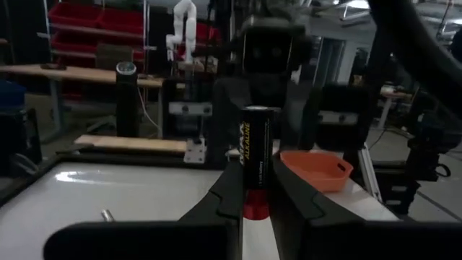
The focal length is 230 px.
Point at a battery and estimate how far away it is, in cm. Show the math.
Position in the image: (255, 133)
Edge pixels: (240, 147), (271, 147)
Size in pixels = 271 - 240 = 31 px
Actual size ≈ 1.3 cm
Distance = focal length · actual size / size in pixels = 230 · 1.3 / 31 = 9.6 cm
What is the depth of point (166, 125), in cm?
22.2
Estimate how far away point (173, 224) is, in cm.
3.5
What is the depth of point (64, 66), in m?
2.805
